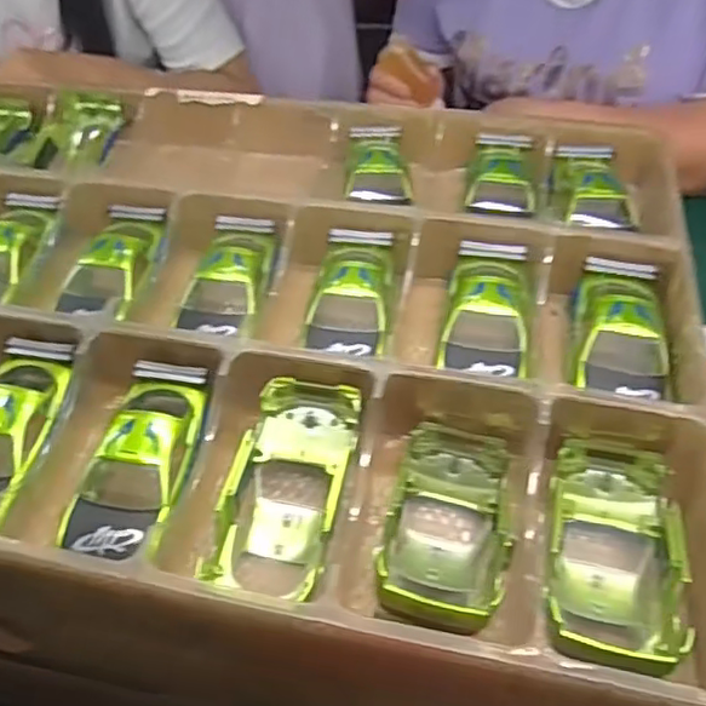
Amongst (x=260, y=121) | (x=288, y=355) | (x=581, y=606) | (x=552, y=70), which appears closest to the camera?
(x=581, y=606)

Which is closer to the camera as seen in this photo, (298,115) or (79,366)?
(79,366)

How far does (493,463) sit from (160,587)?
191 mm

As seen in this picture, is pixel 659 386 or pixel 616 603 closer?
pixel 616 603

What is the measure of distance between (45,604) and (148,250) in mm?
261

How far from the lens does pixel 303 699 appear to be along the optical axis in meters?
0.305

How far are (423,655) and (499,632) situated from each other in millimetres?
44

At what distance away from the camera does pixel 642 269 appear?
47.6cm

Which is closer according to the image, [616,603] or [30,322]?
[616,603]

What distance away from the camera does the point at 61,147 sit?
2.016 ft

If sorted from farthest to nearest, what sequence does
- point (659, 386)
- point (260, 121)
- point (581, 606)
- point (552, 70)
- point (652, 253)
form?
point (552, 70) > point (260, 121) > point (652, 253) > point (659, 386) > point (581, 606)

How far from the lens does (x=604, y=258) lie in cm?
48.6

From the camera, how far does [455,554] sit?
13.37 inches

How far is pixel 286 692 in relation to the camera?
30.6 cm

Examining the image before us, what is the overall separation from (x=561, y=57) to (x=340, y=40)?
0.342 meters

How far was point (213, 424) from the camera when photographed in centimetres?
36.0

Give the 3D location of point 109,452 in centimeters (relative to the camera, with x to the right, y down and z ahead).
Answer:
(-12.2, 5.1, 34.1)

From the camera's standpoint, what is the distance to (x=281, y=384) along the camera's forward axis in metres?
0.380

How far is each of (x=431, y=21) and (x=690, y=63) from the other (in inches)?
12.01

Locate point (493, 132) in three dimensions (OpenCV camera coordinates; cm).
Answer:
(10.2, -16.0, 60.3)

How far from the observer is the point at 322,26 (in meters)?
1.053

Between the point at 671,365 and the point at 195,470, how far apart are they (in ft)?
0.876

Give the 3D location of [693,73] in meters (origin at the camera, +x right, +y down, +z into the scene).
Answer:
(0.327, -0.262, 0.810)
